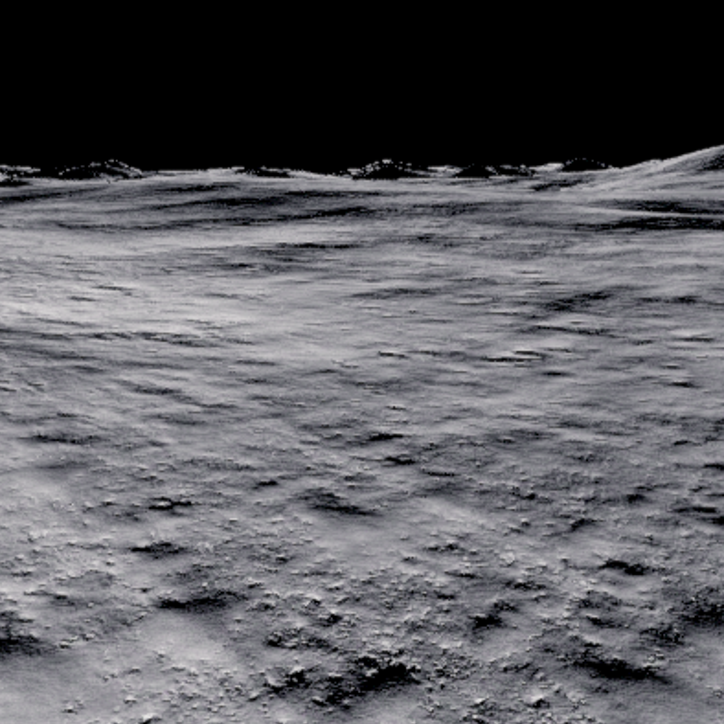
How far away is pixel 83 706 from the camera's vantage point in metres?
5.01

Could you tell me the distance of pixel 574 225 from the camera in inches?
1960

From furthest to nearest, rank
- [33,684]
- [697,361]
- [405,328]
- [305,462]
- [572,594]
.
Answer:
[405,328]
[697,361]
[305,462]
[572,594]
[33,684]

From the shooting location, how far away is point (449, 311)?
22.5m

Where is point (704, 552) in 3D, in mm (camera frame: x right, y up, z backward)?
(4753, -2631, -7488)

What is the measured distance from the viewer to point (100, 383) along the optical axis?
1323cm

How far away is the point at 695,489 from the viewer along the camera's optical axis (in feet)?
30.0

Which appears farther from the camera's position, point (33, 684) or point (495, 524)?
point (495, 524)

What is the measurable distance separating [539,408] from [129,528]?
8.54m

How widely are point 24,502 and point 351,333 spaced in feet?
39.6

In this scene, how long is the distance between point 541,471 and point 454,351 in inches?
302

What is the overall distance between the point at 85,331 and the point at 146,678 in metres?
14.4

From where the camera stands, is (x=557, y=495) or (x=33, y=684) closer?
(x=33, y=684)

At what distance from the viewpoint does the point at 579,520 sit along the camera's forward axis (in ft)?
27.1

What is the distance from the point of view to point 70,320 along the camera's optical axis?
63.8ft

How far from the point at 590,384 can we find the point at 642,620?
28.4 ft

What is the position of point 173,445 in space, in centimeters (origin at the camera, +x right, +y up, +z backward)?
(-314, -146, -1023)

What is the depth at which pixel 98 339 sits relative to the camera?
17.2 m

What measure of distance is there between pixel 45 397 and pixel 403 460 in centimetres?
719

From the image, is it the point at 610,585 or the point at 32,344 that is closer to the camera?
the point at 610,585

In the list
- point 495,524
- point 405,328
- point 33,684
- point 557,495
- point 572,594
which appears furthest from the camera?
point 405,328

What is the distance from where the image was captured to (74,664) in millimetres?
5463

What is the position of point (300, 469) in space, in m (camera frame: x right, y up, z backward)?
(-0.97, -1.78, -9.60)
